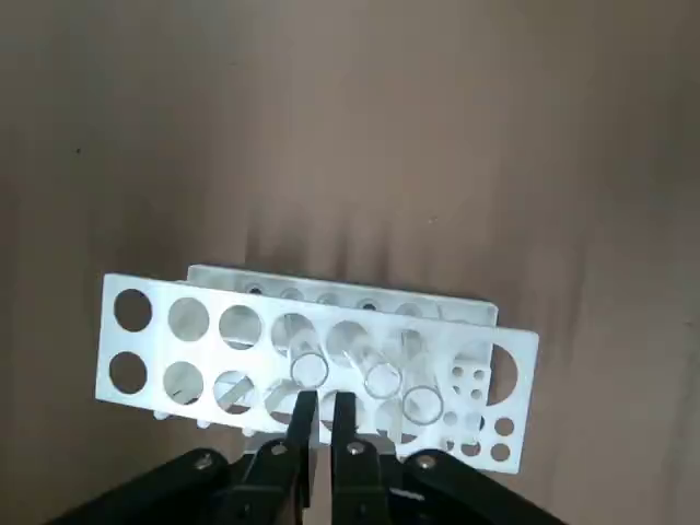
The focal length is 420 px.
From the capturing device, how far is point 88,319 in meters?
0.330

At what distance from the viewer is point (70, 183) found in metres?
0.326

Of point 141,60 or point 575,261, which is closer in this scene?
point 575,261

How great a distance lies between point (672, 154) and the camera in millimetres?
269

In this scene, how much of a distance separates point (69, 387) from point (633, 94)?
46.2cm

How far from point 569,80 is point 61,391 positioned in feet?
1.443

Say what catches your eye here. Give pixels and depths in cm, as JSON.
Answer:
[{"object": "rack", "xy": [219, 329], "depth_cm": 21.3}]

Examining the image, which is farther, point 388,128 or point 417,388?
point 388,128

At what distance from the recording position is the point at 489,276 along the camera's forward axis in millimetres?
288

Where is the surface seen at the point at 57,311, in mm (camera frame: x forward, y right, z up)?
(333, -233, -37)

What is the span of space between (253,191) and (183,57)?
0.368 ft

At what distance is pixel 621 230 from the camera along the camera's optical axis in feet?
0.905

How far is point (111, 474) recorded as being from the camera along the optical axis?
1.099 ft

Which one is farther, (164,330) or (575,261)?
(575,261)

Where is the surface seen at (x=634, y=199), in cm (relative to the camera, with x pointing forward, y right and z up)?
(27.4, 18.5, 4.2)

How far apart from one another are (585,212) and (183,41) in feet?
1.010

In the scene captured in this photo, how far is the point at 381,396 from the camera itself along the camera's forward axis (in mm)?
203

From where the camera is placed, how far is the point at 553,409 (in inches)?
11.33
